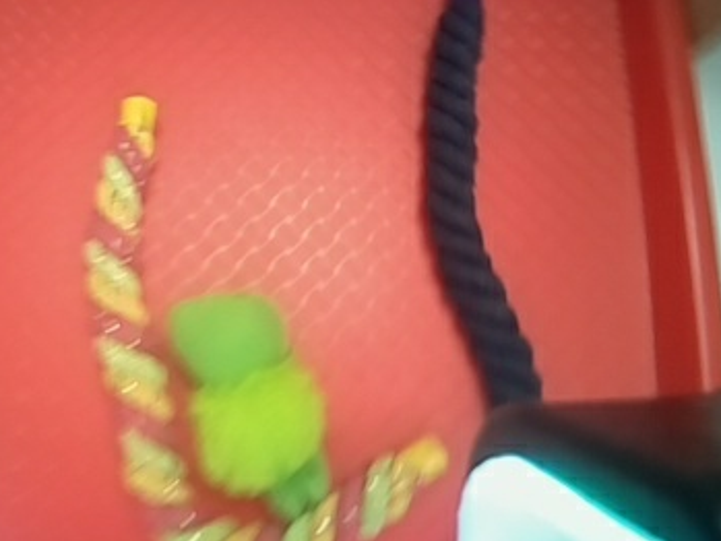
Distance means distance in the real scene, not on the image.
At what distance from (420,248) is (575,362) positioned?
6.6 cm

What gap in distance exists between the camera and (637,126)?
27.2cm

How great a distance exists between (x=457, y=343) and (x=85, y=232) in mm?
135

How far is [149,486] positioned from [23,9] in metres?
0.18

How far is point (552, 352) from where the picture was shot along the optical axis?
0.828ft

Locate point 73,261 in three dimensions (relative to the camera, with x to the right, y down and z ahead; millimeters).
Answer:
(-99, -3, 227)

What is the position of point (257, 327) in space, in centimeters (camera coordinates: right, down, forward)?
(-3.1, 1.8, 21.3)

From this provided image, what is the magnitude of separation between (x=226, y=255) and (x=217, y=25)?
8.8cm

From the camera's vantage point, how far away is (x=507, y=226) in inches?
10.10

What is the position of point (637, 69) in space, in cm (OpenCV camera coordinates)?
(10.4, -7.5, 27.2)

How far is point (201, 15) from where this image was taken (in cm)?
24.9

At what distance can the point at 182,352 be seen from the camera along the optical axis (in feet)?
0.70

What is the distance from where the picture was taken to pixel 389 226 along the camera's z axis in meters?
0.25

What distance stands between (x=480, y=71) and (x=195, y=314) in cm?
14.1

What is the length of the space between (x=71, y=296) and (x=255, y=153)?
3.27 inches

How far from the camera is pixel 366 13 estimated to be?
26.0 centimetres

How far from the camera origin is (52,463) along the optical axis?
217 millimetres

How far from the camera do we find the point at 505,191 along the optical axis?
0.26 metres
